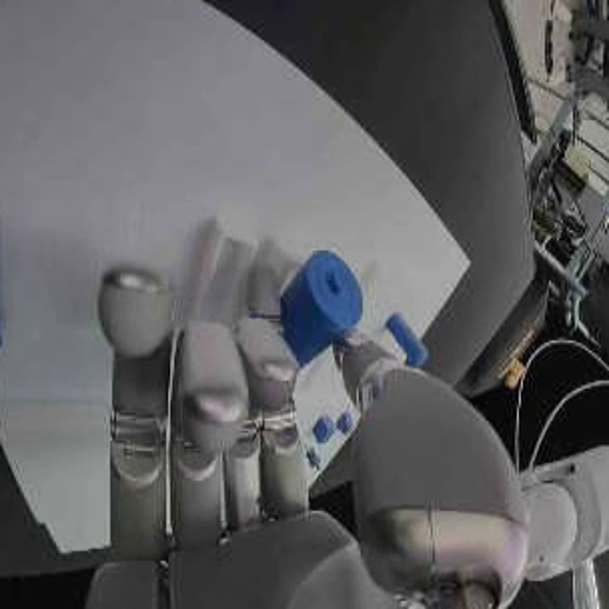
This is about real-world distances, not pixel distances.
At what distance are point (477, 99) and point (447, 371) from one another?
41.5 centimetres

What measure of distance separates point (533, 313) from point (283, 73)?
1.428 meters

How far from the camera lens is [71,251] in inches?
3.55

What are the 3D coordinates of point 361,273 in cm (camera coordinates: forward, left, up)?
(18.9, -4.0, 1.8)

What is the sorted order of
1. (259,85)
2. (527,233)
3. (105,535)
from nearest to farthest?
(259,85) → (105,535) → (527,233)

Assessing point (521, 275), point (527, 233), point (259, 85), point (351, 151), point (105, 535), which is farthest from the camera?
point (521, 275)

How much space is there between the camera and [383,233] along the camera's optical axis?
0.181m

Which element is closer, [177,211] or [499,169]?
[177,211]

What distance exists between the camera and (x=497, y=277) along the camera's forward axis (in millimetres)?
362

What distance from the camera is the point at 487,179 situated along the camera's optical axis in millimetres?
218

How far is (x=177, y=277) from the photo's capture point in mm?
124

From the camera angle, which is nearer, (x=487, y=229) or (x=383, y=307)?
(x=383, y=307)

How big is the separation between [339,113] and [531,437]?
3.105m

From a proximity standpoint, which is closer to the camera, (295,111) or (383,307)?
(295,111)

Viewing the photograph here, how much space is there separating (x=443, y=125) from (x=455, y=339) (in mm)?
313

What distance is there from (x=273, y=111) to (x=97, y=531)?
32.8 centimetres

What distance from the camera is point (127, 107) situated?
0.261ft

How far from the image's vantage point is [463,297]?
1.058 ft

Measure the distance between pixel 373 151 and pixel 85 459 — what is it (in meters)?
0.252

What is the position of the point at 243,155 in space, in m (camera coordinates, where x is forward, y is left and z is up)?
(0.113, 0.027, 0.054)

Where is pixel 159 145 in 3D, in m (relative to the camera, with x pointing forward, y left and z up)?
(0.093, 0.056, 0.052)

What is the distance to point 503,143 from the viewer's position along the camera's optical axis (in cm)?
20.3

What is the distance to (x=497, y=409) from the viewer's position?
2382mm
